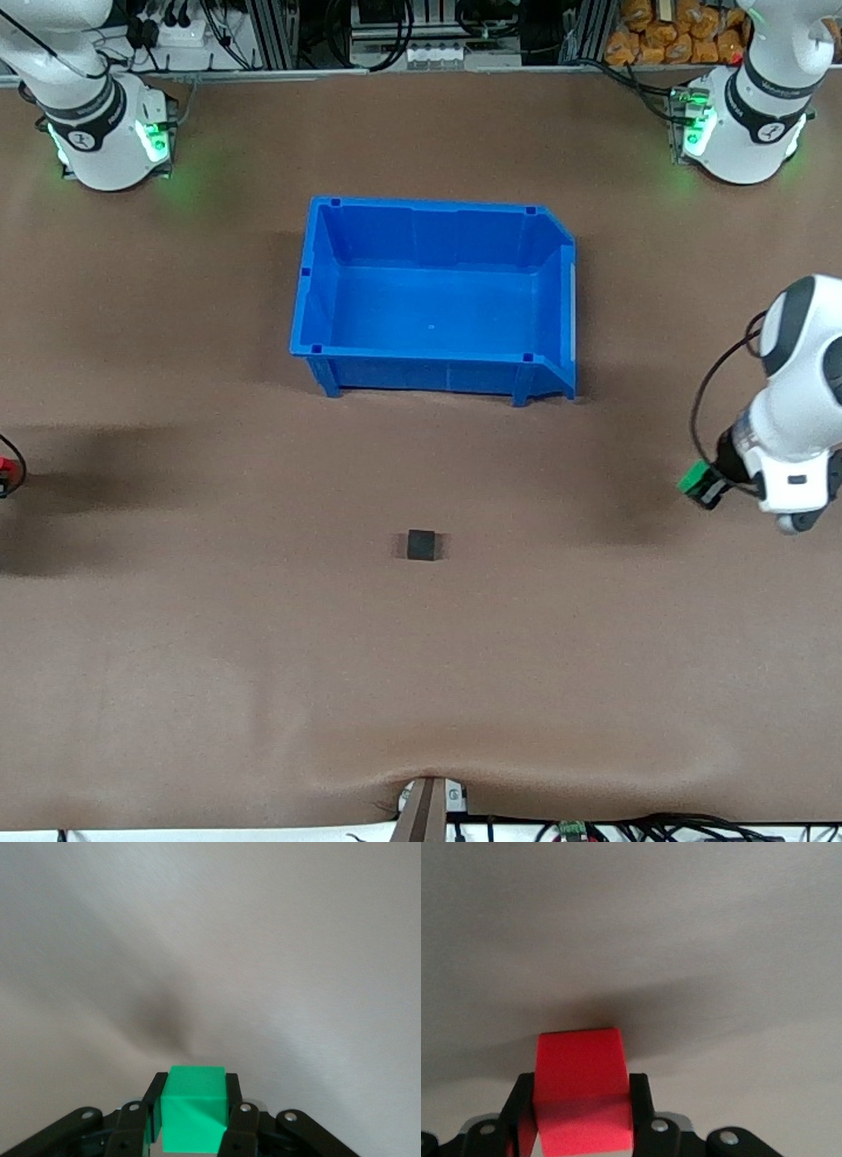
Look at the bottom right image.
[INFO] the red cube at x=582, y=1091 measured width: 3.5 centimetres
[INFO] the red cube at x=582, y=1091 distance from lens: 14.3 centimetres
